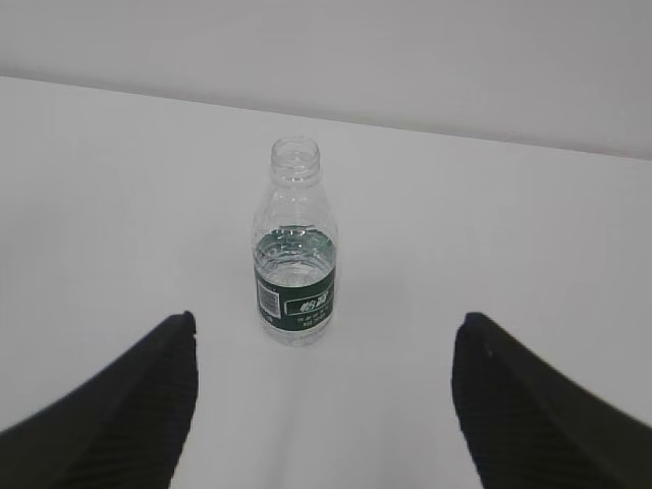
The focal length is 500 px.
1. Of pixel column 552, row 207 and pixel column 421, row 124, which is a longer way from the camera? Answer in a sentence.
My answer is pixel column 421, row 124.
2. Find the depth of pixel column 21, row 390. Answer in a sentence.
The camera is 36.2 cm from pixel column 21, row 390.
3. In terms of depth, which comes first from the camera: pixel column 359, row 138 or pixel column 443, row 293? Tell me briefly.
Pixel column 443, row 293, I think.
